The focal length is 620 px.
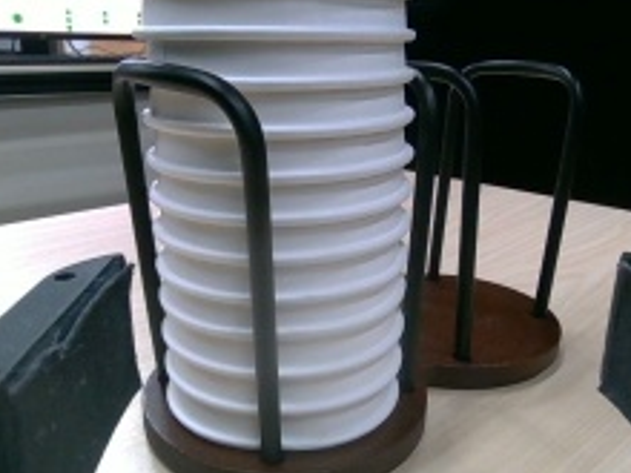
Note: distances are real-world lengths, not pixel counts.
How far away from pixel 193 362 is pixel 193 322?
0.048ft

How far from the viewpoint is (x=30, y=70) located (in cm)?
118.5

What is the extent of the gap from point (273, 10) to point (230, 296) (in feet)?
0.261

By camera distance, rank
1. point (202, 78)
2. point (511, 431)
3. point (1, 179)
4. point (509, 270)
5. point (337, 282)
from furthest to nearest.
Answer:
point (1, 179), point (509, 270), point (511, 431), point (337, 282), point (202, 78)

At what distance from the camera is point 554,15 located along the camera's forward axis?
1089 millimetres

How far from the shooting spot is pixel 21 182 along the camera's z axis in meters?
1.423

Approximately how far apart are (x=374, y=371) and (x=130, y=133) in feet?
0.360

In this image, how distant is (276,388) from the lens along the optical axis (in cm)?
18.1

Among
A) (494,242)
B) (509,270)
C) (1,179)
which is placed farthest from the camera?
(1,179)

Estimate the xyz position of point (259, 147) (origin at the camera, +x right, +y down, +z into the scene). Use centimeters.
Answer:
(-1.4, -2.2, 15.2)

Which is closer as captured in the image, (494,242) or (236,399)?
(236,399)

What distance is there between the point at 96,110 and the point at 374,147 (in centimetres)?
145.3

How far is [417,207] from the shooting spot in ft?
0.695

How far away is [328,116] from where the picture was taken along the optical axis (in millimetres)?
168

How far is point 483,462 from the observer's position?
8.23 inches

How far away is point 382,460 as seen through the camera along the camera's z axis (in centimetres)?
19.8

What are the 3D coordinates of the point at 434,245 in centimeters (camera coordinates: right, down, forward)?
(6.4, 0.5, 33.7)

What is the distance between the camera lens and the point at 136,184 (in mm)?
204

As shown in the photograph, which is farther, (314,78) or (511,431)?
(511,431)

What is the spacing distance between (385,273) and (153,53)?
0.095 meters

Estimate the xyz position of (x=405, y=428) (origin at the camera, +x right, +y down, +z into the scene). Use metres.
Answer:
(0.030, 0.065, 0.210)

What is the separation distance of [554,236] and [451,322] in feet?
0.203

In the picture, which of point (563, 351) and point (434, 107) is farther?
point (563, 351)
